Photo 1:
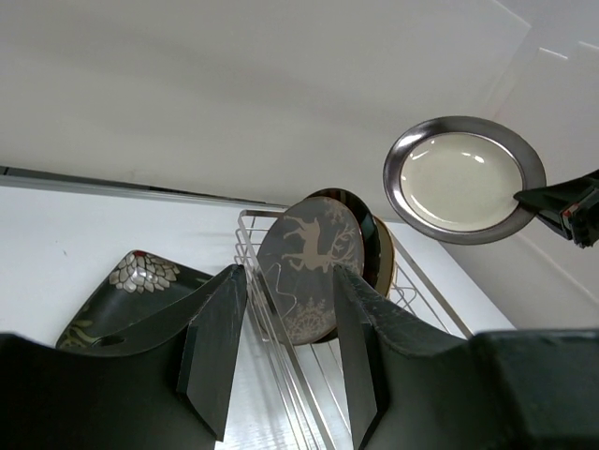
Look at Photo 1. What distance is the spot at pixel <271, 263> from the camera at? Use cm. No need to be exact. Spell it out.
fifty-six centimetres

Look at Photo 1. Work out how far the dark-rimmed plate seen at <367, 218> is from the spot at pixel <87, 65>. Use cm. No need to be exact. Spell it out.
forty-nine centimetres

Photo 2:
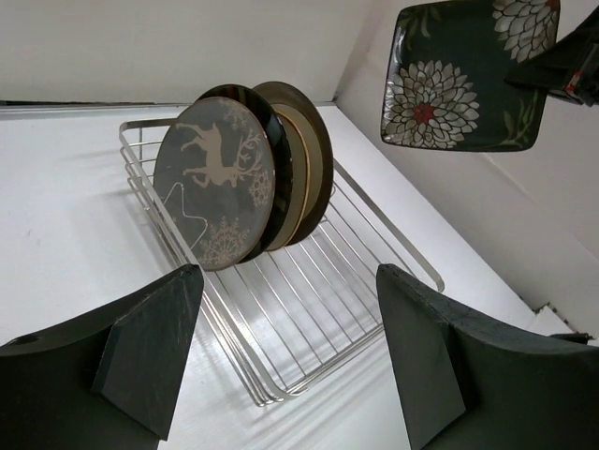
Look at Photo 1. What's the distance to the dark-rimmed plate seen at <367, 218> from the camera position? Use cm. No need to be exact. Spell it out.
forty-six centimetres

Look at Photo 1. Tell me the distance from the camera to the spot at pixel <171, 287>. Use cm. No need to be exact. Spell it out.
fifty-three centimetres

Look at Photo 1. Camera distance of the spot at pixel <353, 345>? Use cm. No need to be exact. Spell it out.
nine centimetres

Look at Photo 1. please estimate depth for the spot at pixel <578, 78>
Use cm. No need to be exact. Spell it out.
seventy-eight centimetres

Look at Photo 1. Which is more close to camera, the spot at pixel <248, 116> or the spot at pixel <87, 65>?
the spot at pixel <87, 65>

